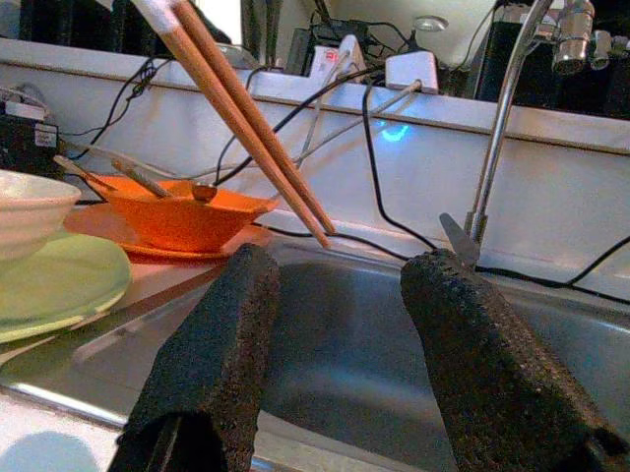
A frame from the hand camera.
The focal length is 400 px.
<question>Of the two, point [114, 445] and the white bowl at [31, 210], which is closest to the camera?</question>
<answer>Point [114, 445].</answer>
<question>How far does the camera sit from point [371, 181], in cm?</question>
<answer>57.3 cm.</answer>
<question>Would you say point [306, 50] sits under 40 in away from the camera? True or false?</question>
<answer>True.</answer>
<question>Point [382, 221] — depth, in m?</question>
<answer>0.582 m.</answer>
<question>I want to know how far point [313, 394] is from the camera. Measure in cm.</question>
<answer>48.6 cm.</answer>
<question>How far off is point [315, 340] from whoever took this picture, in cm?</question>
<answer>49.6 cm.</answer>
